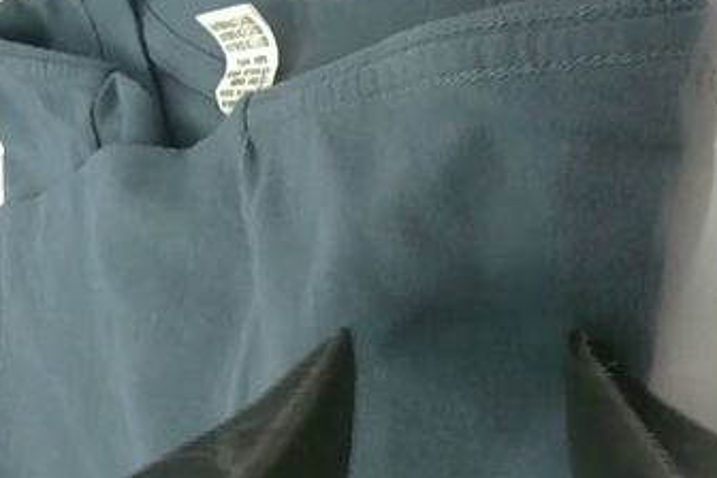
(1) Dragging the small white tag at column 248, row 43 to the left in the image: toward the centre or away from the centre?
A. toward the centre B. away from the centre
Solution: B
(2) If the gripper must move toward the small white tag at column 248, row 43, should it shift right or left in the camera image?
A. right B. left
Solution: B
